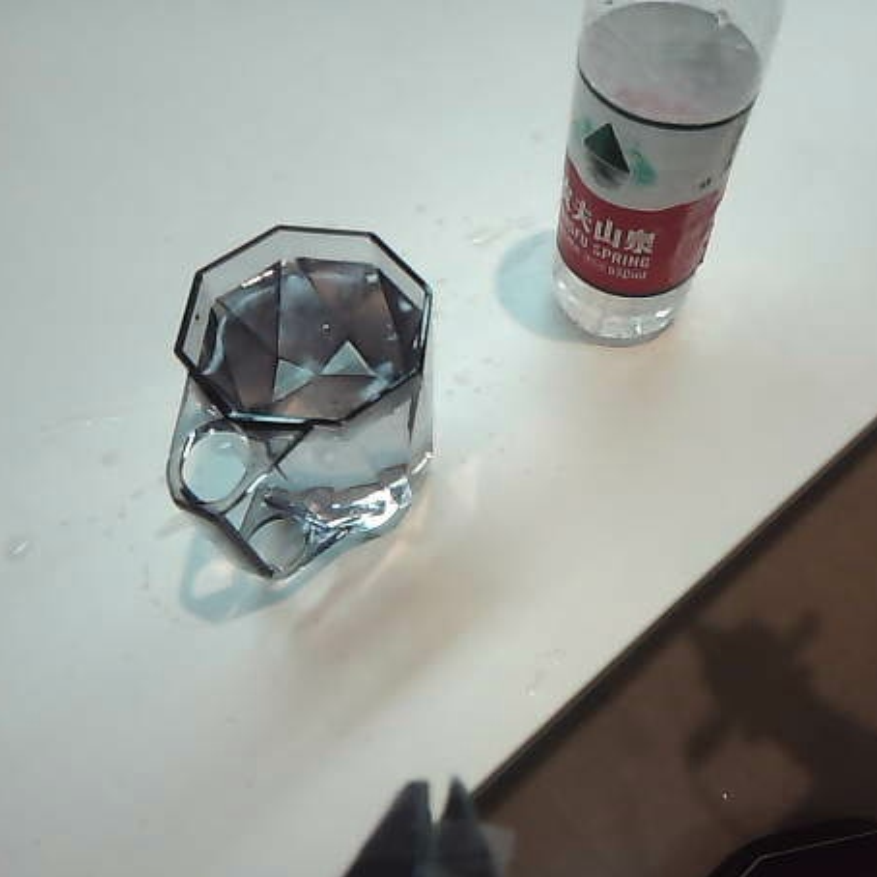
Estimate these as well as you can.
The bottle located at (669, 72) right of the gripper?
Yes

After a 20cm push forward along its pointing axis, is the end effector still shy of the bottle located at (669, 72)?
Yes

